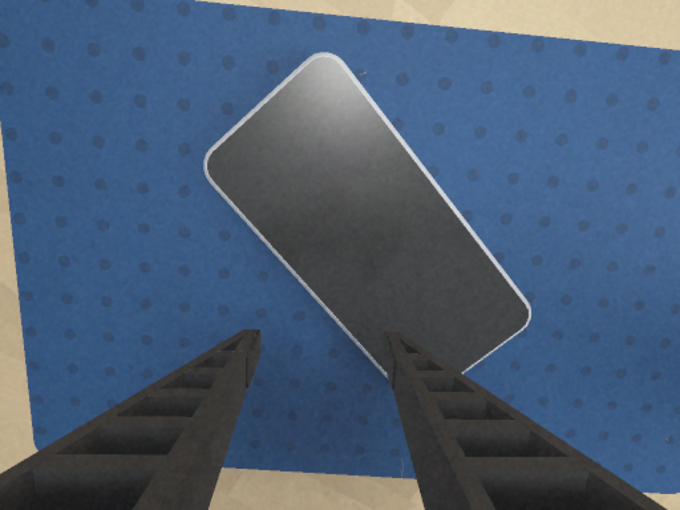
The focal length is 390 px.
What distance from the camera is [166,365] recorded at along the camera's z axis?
19.2 cm

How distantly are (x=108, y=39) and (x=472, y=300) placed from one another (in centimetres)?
19.1

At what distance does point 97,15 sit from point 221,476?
0.732 ft

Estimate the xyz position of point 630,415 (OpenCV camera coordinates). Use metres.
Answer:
(0.152, 0.084, 0.203)

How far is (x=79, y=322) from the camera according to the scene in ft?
0.61

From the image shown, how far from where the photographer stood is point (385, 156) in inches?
6.42

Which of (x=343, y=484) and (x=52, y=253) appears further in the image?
(x=343, y=484)

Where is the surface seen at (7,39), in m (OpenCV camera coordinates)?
(-0.135, -0.088, 0.158)

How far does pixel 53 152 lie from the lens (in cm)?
16.8

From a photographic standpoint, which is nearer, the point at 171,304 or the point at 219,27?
the point at 219,27

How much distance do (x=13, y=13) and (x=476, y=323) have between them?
23.4cm

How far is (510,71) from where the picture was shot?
0.538 ft

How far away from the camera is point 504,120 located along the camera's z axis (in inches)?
6.64

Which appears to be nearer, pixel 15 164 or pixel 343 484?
pixel 15 164

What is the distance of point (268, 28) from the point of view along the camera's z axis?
6.25 inches

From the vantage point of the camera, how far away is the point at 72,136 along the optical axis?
6.57 inches

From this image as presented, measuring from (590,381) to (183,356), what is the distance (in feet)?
0.67
